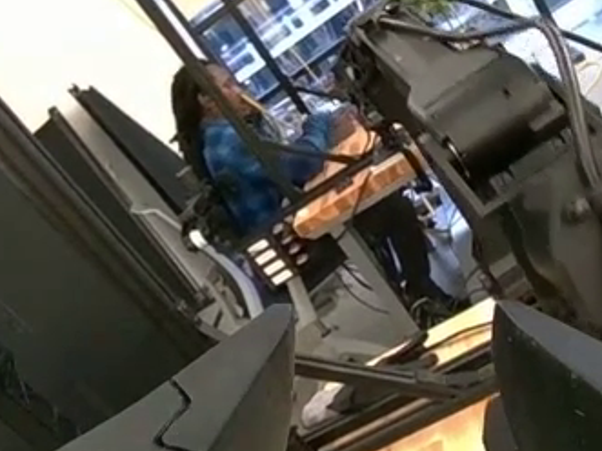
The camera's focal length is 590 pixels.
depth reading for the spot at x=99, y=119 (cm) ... 385
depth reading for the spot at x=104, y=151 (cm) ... 382
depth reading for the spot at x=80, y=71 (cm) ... 388
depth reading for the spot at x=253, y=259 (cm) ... 191
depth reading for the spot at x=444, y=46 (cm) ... 36
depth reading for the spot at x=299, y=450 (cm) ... 76
